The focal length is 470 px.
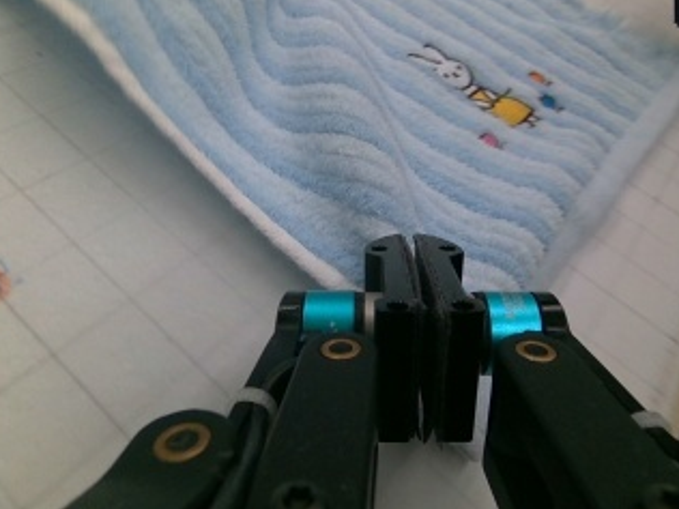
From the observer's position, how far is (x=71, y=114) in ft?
0.500

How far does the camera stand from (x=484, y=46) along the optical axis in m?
0.222

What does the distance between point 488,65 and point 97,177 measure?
0.171 meters

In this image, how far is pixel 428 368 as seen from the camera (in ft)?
0.270

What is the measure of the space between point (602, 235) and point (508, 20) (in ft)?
0.465

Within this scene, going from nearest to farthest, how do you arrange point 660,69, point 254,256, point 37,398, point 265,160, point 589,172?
1. point 37,398
2. point 254,256
3. point 265,160
4. point 589,172
5. point 660,69

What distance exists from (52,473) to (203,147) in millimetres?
88

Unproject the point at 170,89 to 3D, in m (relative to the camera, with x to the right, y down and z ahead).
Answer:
(-0.051, -0.051, 0.144)

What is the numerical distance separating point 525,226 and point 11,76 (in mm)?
177

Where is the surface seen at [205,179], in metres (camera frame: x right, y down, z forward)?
(-0.039, -0.022, 0.138)

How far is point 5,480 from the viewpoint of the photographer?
9.3cm

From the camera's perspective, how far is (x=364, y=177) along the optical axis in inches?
5.25

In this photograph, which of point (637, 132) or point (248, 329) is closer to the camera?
point (248, 329)

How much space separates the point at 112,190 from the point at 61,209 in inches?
0.55

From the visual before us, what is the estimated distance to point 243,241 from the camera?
0.128m

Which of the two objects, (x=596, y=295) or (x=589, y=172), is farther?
(x=589, y=172)

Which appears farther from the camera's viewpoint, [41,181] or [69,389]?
[41,181]

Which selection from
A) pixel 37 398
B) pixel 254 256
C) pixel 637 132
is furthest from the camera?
pixel 637 132

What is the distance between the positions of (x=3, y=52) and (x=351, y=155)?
128 mm

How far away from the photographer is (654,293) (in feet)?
0.494

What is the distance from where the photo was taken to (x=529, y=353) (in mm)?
71

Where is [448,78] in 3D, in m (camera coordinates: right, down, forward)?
(0.047, -0.077, 0.200)

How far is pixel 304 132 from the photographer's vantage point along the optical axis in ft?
0.483
